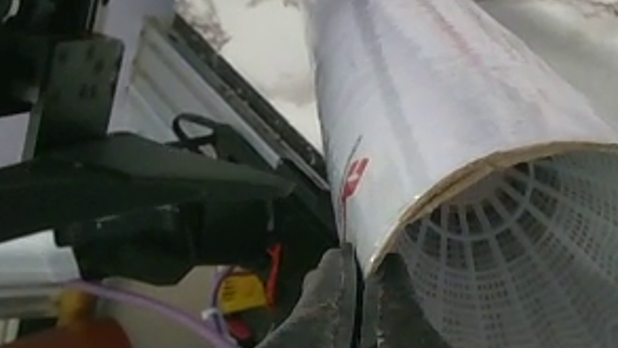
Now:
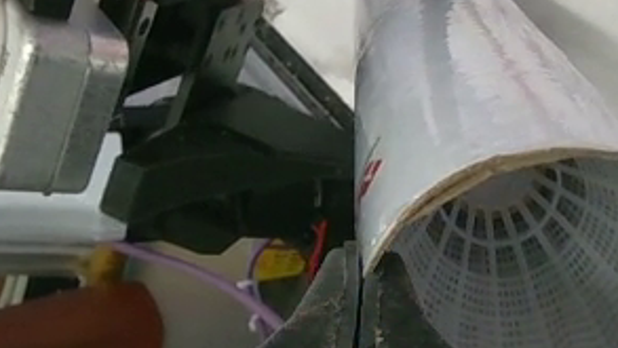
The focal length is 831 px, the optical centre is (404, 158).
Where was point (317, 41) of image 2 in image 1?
[263, 67]
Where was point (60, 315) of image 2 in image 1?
out of view
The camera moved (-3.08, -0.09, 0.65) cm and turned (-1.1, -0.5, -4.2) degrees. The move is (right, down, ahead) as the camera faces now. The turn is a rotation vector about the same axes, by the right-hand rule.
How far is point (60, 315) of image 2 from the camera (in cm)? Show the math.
In image 1: out of view, so can't triangulate
Depth by eye ≈ 72.4 cm
